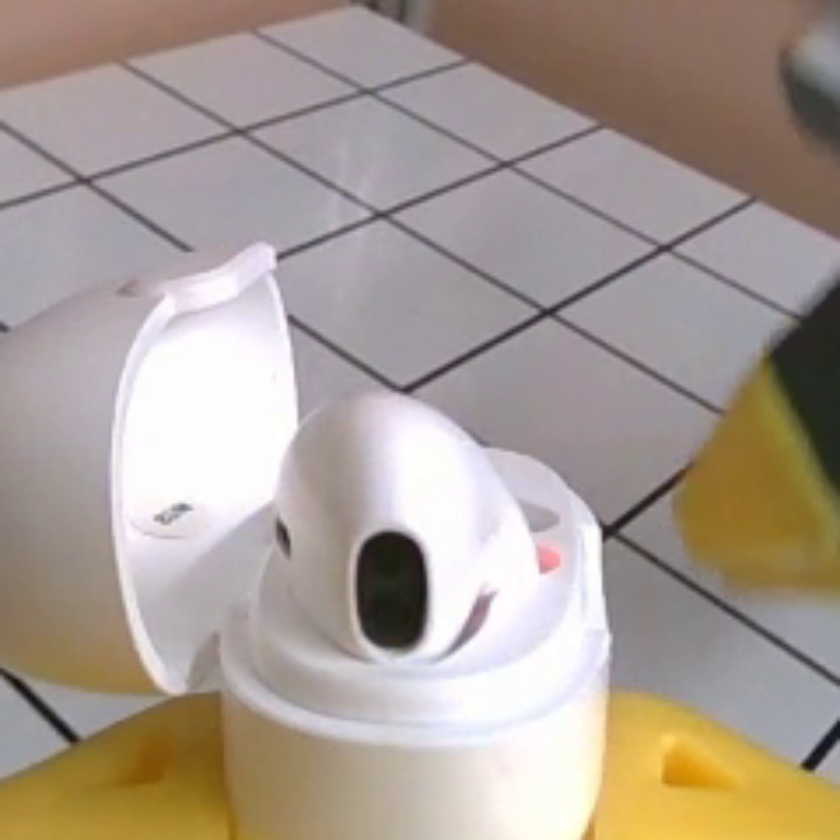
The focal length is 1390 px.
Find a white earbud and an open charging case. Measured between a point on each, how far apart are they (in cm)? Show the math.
White earbud: pixel (386, 530), depth ≈ 6.8 cm
Open charging case: pixel (400, 834), depth ≈ 6.8 cm
Gap across the image ≈ 1.5 cm
Depth gap = 6.8 - 6.8 = 0.0 cm
Total distance = √(gap across the image² + depth gap²) = √(1.5² + 0.0²) = 1.5 cm
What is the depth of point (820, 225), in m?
0.79
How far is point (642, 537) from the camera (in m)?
0.49
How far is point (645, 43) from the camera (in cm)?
83.3
